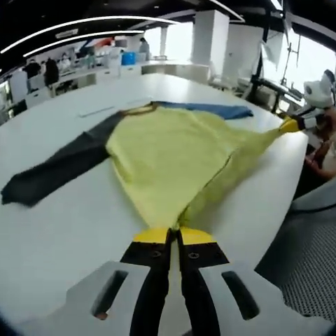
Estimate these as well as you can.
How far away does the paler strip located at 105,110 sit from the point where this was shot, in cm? 44.7 cm.
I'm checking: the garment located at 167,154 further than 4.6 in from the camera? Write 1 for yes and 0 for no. 1
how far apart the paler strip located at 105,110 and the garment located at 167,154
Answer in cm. 32.1 cm.
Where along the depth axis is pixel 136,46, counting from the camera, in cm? 409.7 cm.
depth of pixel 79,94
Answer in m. 0.649 m.
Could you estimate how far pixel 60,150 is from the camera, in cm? 28.0 cm.
